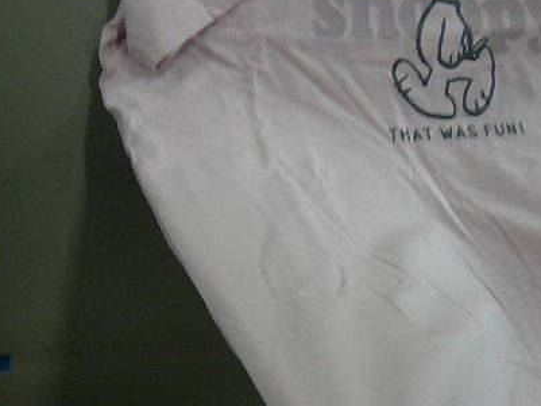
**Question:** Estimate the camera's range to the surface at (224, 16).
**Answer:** 42.2 cm

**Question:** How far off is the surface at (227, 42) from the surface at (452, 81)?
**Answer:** 16.3 cm

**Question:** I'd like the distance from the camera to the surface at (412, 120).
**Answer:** 44.3 cm

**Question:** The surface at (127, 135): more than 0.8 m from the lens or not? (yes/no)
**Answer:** no

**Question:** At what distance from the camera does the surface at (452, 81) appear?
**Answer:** 45.3 cm

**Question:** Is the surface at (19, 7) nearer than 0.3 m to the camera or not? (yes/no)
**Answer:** no

